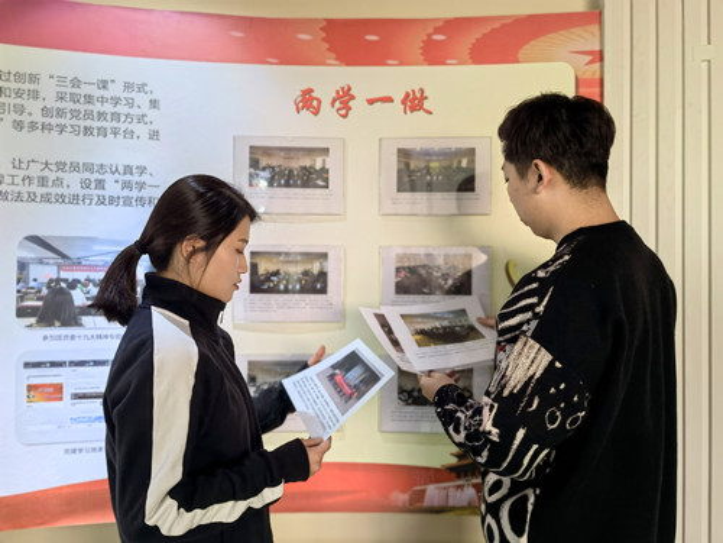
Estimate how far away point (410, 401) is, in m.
1.524
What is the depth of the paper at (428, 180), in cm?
152.8
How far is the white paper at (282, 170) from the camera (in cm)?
154.0
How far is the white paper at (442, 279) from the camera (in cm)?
152.8
